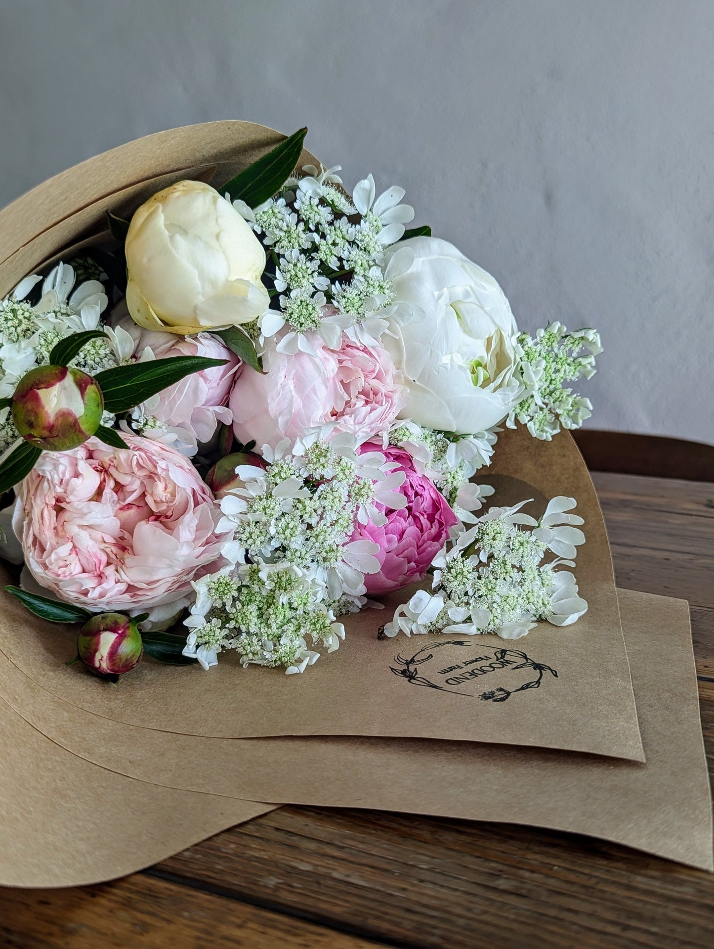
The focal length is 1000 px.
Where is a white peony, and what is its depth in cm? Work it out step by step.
Pixel: (451, 338)
Opposite edges: (425, 237), (474, 431)
Size in pixels = √((474 − 425)² + (431 − 237)²) = 200 px
True size ≈ 10.0 cm
Depth = focal length × true size ÷ size in pixels = 1000 × 10.0 ÷ 200 = 50.0 cm
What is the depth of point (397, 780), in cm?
39.6
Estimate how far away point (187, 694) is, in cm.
44.7
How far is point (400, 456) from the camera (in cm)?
50.0
